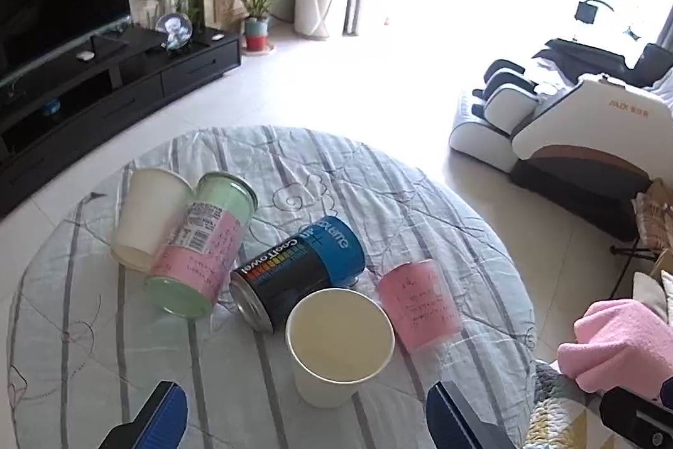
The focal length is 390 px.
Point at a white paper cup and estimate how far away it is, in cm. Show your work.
Position in the image: (337, 344)
Endpoints: (291, 357), (394, 333)
Apparent size = √((394 - 291)² + (357 - 333)²) = 106 px
Real size ≈ 7.4 cm
Distance from the camera = focal length × real size / apparent size = 390 × 7.4 / 106 = 27.2 cm
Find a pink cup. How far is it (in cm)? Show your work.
Position in the image: (417, 303)
Endpoints: (400, 264), (439, 345)
Apparent size = √((439 - 400)² + (345 - 264)²) = 90 px
Real size ≈ 7.6 cm
Distance from the camera = focal length × real size / apparent size = 390 × 7.6 / 90 = 32.9 cm
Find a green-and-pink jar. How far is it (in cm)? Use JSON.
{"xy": [203, 246], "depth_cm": 32.0}
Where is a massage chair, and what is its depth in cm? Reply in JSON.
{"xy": [601, 116], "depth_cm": 108.1}
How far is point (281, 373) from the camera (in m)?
0.33
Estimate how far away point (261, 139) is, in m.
0.49
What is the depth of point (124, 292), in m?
0.36
